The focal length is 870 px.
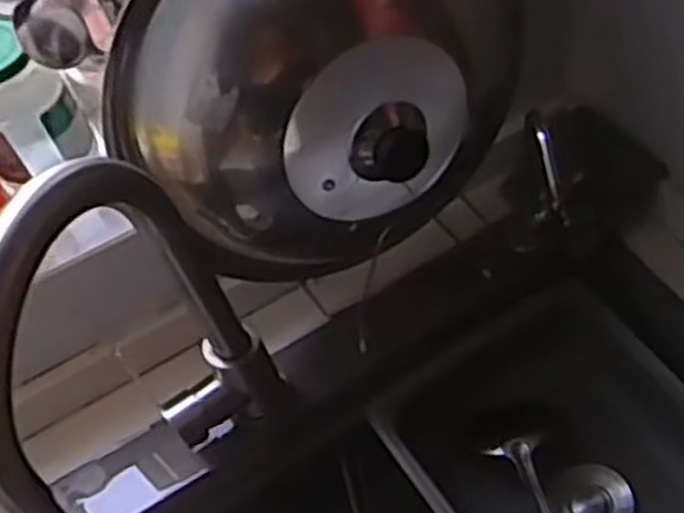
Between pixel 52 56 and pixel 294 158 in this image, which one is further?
pixel 294 158

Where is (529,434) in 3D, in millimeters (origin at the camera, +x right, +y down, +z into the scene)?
(190, 181, 858)

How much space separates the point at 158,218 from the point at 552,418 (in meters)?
0.460

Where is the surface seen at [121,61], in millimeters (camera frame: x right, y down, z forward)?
(-140, -128, 625)

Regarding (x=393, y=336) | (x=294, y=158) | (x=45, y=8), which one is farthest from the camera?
(x=393, y=336)

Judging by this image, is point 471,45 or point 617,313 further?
point 617,313

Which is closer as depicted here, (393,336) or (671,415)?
(671,415)

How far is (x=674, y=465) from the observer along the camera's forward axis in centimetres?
77.8

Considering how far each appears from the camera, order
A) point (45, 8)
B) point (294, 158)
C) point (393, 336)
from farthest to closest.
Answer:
point (393, 336)
point (294, 158)
point (45, 8)

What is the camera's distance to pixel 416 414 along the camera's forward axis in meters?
0.888

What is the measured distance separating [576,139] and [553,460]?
1.069 feet

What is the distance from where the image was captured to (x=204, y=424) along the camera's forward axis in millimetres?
733

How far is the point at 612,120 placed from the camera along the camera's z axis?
829mm

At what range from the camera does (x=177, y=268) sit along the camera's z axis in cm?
61.7

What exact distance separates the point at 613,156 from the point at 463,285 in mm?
200

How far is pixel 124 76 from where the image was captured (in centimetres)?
63.0

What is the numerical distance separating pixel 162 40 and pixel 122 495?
37.4cm

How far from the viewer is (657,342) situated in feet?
2.564

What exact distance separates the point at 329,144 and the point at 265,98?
0.079 metres

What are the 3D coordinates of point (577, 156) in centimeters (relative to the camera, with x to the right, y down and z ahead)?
(23.7, -10.2, 85.4)

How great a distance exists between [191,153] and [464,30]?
0.235 m

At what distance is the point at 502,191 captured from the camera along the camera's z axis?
88.0 centimetres

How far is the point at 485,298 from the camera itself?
0.870 meters
